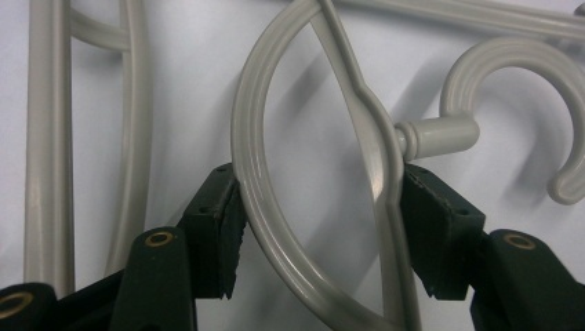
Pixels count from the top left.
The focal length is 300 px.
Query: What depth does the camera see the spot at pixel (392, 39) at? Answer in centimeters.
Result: I'd say 14.2 cm.
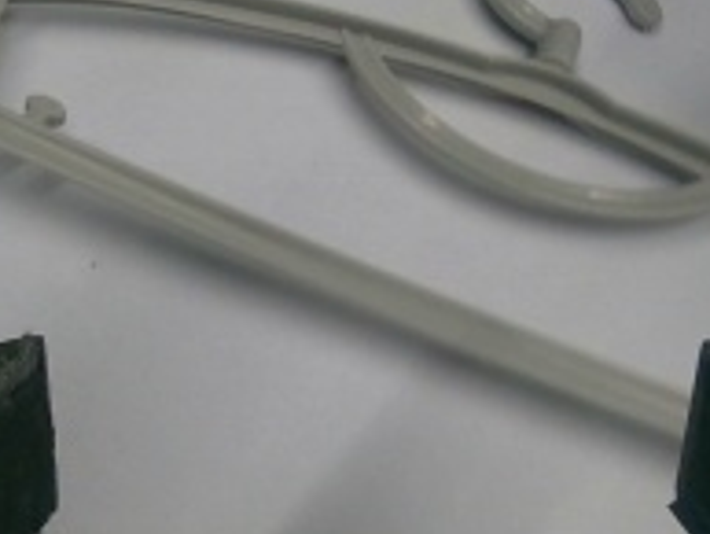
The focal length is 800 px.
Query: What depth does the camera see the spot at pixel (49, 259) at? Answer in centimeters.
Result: I'd say 18.9 cm.
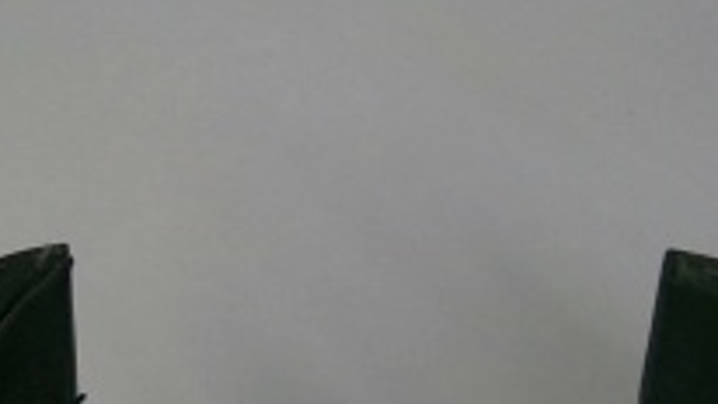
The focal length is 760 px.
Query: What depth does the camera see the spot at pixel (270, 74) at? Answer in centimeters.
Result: I'd say 26.2 cm.
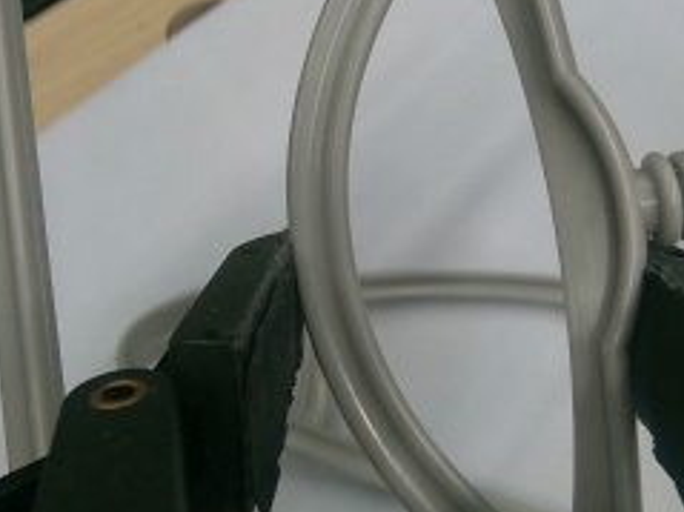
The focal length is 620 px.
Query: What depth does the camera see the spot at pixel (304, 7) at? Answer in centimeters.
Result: I'd say 33.3 cm.
